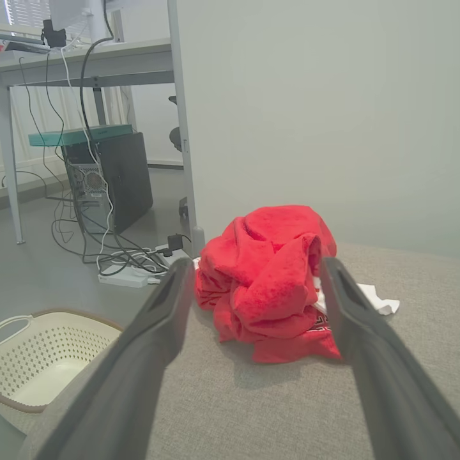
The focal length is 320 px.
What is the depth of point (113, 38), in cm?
85.9
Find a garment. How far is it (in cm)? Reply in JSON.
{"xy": [265, 281], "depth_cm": 24.9}
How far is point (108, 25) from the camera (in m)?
0.865
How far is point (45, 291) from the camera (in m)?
1.148
